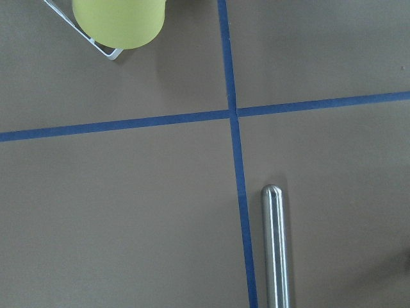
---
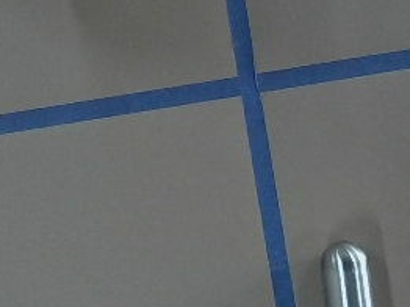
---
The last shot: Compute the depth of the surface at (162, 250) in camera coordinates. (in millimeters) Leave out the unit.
361
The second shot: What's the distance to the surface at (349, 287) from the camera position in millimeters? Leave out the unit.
347
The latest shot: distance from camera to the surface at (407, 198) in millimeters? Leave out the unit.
360
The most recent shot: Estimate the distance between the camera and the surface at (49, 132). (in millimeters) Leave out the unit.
362
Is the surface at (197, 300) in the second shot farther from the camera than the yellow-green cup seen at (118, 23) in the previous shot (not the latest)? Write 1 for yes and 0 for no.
1
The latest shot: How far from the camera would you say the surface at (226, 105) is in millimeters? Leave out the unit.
361
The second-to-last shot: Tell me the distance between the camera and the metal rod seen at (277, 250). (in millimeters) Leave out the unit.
330
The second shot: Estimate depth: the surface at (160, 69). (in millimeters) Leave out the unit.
361
